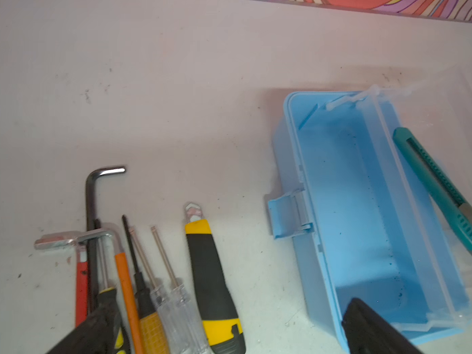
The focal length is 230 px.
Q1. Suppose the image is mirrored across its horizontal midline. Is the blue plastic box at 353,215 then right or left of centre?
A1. right

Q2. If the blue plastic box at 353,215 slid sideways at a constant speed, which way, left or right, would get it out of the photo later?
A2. left

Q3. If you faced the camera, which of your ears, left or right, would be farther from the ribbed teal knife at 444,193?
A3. right

